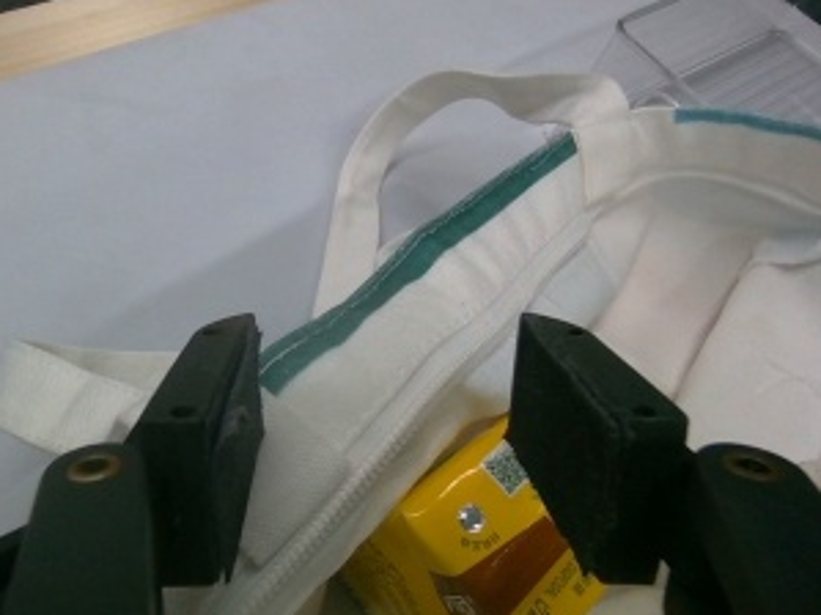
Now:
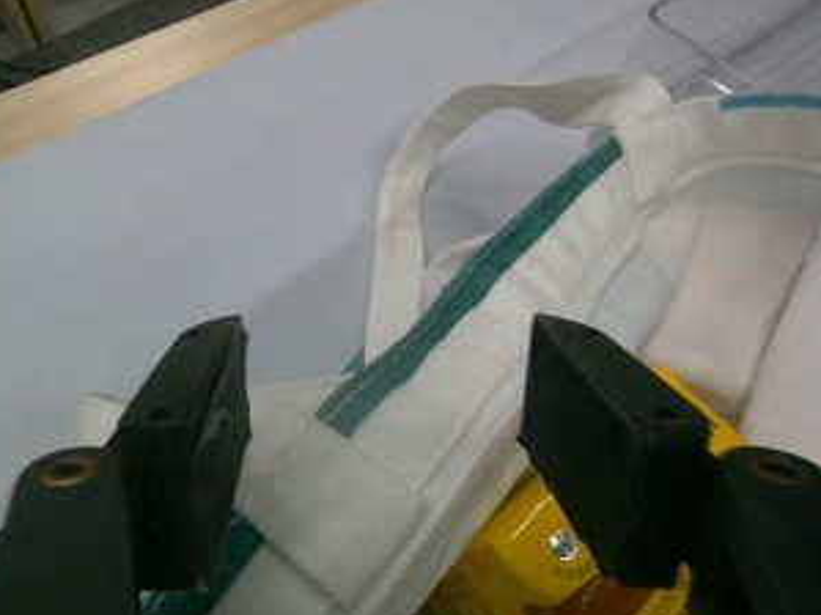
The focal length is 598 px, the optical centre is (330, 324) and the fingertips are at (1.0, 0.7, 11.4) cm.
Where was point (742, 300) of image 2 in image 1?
[677, 309]
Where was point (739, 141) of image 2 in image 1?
[689, 154]
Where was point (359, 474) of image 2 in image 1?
[283, 432]
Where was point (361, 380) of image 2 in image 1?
[294, 339]
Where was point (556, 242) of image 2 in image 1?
[503, 229]
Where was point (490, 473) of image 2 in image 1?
[415, 440]
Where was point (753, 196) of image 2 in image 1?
[697, 210]
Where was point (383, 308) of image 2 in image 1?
[333, 285]
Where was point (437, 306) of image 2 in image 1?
[380, 276]
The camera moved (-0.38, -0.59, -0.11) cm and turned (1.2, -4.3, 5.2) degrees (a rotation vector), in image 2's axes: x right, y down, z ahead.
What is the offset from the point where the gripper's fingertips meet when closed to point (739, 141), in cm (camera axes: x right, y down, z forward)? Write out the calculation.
Match in image 1: (689, 154)
Lens distortion: small
With the camera's turn undone = (689, 154) rotated by (-1.2, 4.3, -5.2) degrees = (733, 124)
Disparity in y = 124 - 141 = -17 px
Pixels from centre = 124 - 324 = -200 px
Depth = (focal length * move down - pixels from centre * move ahead) / disparity = (598 * (-0.59) - (-200) * (-0.11)) / (-17) = (-352.82 - 22) / (-17) = -374.82 / (-17) = 22.0 cm
Right of the camera ≈ 15.2 cm
Down from the camera ≈ -6.9 cm
From the fingertips = (right, down, depth) - fingertips = (15.2, -6.9, 22.0) - (1.0, 0.7, 11.4) = (14.2, -7.6, 10.6) cm
Between the fingers? no
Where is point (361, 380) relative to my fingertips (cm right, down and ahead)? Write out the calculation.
Match in image 1: (294, 339)
Lens distortion: small
With the camera's turn undone = (294, 339) rotated by (-1.2, 4.3, -5.2) degrees = (341, 353)
Disparity in y = 353 - 380 = -27 px
Pixels from centre = 353 - 324 = 29 px
Depth = (focal length * move down - pixels from centre * move ahead) / disparity = (598 * (-0.59) - 29 * (-0.11)) / (-27) = (-352.82 - (-3.19)) / (-27) = -349.63 / (-27) = 12.9 cm
Right of the camera = (x - centre x) * depth / focal length = (361 - 330) * 12.9 / 598 = 0.7 cm
Down from the camera = (y - centre y) * depth / focal length = (380 - 324) * 12.9 / 598 = 1.2 cm
From the fingertips = (right, down, depth) - fingertips = (0.7, 1.2, 12.9) - (1.0, 0.7, 11.4) = (-0.3, 0.5, 1.5) cm
Between the fingers? maybe
